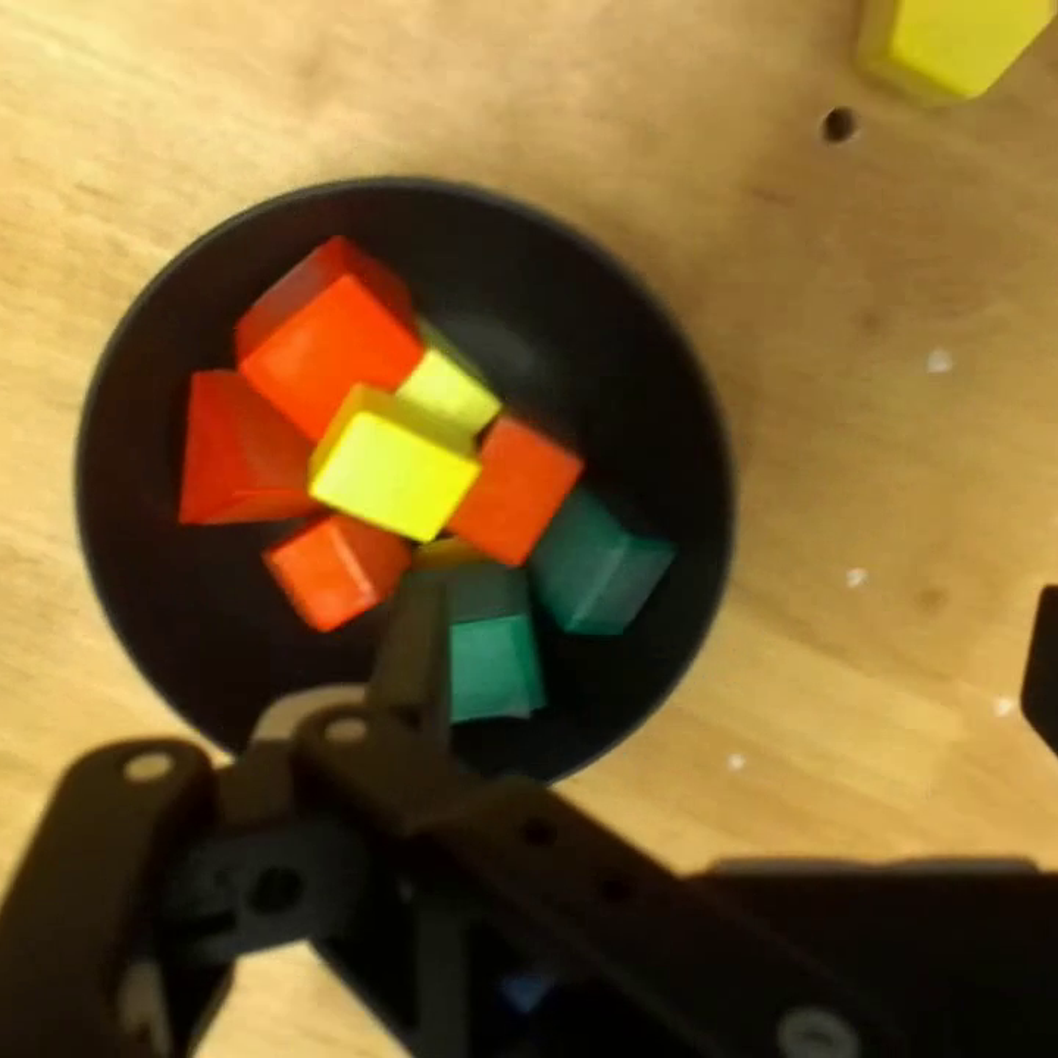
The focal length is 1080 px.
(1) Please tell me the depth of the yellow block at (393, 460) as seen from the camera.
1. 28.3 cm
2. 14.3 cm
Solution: 1. 28.3 cm
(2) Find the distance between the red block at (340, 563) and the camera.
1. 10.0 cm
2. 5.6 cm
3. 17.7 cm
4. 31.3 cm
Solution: 4. 31.3 cm
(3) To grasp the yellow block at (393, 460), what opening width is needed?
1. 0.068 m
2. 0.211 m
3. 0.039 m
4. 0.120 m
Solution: 3. 0.039 m
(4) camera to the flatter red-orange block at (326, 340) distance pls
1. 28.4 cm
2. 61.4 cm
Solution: 1. 28.4 cm
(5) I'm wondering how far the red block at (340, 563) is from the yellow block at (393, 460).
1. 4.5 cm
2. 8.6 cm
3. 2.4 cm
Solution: 1. 4.5 cm
